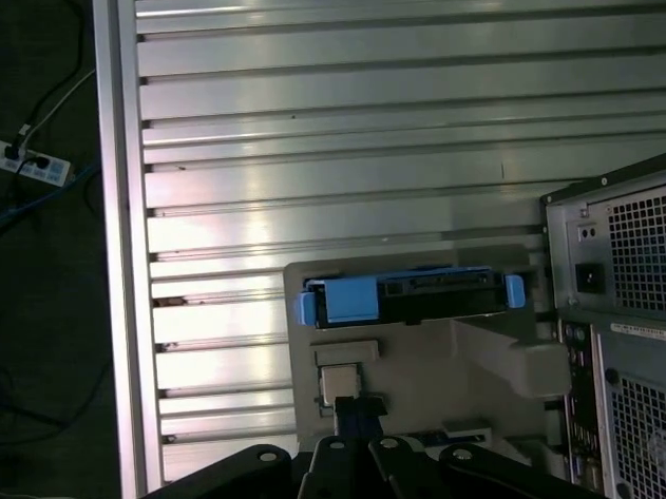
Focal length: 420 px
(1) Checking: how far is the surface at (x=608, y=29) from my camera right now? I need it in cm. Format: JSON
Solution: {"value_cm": 39.3}
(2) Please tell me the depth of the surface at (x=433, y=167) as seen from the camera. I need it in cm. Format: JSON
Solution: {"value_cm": 38.0}
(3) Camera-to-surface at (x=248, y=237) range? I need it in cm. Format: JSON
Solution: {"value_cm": 37.1}
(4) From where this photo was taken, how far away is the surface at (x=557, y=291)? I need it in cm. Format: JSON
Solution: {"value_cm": 36.6}
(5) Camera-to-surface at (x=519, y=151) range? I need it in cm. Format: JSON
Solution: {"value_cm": 38.3}
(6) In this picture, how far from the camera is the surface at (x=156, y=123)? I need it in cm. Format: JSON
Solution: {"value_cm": 37.6}
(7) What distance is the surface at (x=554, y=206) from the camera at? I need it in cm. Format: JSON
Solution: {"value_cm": 37.0}
